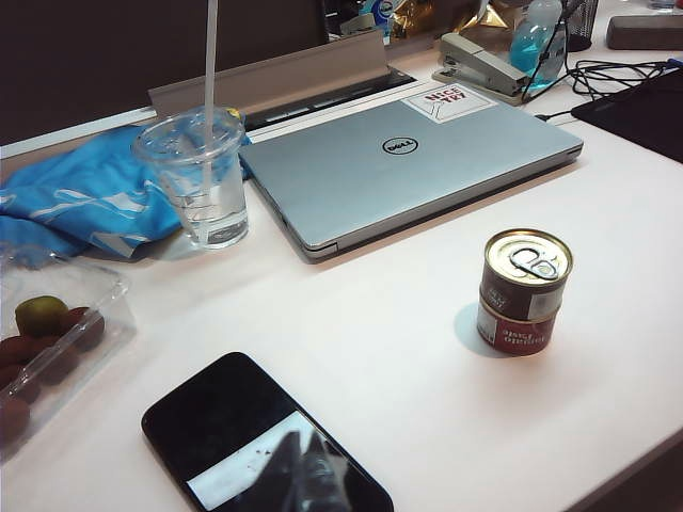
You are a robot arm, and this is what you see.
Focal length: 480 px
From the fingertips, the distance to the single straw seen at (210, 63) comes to 0.407 meters.
